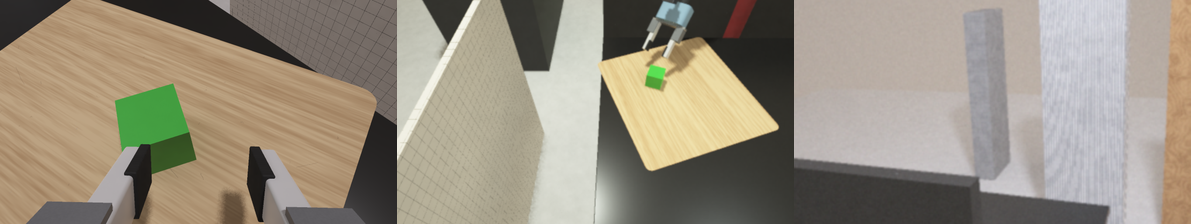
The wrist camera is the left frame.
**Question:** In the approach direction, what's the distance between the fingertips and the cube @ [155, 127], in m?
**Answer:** roughly 0.041 metres

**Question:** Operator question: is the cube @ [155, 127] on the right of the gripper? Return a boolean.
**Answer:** false

